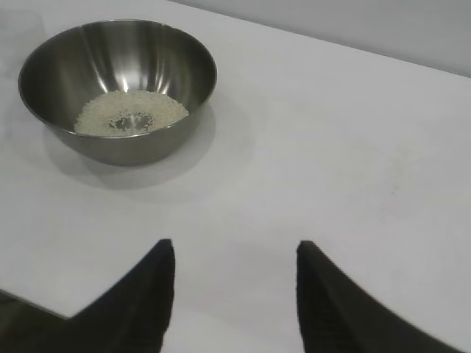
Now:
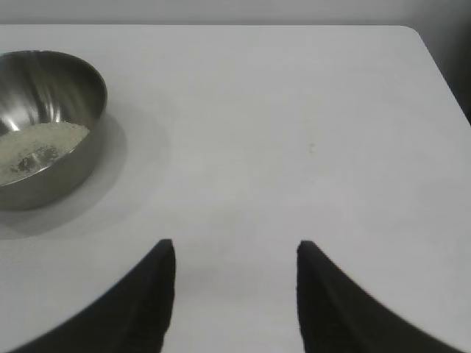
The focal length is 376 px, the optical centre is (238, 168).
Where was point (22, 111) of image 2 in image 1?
[135, 75]
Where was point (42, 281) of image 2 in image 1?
[105, 232]
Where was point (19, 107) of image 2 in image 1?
[133, 70]
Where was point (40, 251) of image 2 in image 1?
[111, 204]
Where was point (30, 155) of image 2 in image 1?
[129, 116]
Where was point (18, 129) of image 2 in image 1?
[126, 89]
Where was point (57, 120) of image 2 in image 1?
[162, 93]
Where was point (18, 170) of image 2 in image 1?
[115, 126]
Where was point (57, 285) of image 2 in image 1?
[116, 241]
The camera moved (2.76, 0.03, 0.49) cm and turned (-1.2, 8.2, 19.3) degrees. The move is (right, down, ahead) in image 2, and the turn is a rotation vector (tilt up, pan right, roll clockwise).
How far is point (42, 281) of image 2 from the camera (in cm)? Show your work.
Same point in image 1: (105, 232)
Lens distortion: small
Without the rotation = (105, 232) rotated by (1.2, -8.2, -19.3) degrees = (72, 279)
Disparity in x = 72 - 42 = 30 px
Pixels from centre = 72 - 238 = -166 px
Depth = (focal length × move right - pixels from centre × move ahead) / disparity = (376 × 2.76 - (-166) × 0.49) / 30 = (1037.76 - (-81.34)) / 30 = 1119.1 / 30 = 37.3 cm
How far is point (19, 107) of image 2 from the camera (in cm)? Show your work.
Same point in image 1: (133, 70)
Lens distortion: small
Without the rotation = (133, 70) rotated by (1.2, -8.2, -19.3) degrees = (42, 108)
Disparity in x = 42 - 19 = 23 px
Pixels from centre = 42 - 238 = -196 px
Depth = (focal length × move right - pixels from centre × move ahead) / disparity = (376 × 2.76 - (-196) × 0.49) / 23 = (1037.76 - (-96.04)) / 23 = 1133.8 / 23 = 49.3 cm
